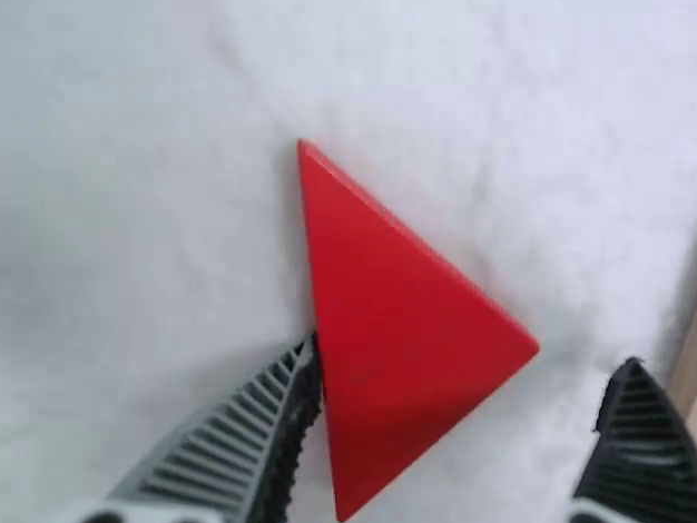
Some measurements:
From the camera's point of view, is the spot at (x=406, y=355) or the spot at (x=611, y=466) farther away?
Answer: The spot at (x=406, y=355) lies farther out.
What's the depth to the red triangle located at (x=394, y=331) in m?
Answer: I'd say 0.108 m.
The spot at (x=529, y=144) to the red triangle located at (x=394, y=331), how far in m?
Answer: My estimate is 0.046 m.
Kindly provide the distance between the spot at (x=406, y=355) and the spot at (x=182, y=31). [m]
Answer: 0.078 m or so.
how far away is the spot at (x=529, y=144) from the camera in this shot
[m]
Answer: About 0.096 m from the camera.
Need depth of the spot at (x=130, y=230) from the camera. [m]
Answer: It's 0.106 m away.
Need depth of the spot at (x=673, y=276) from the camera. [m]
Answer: 0.104 m, roughly.
